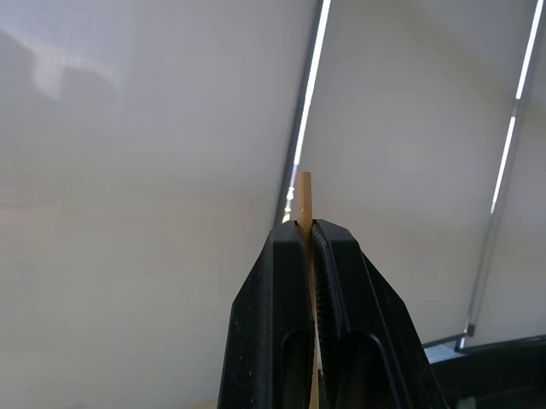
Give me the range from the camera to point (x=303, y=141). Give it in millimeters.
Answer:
about 753 millimeters
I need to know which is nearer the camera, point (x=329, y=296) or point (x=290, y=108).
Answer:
point (x=329, y=296)
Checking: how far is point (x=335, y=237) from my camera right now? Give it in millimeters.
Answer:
about 80 millimeters
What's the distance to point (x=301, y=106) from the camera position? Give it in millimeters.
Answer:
about 741 millimeters
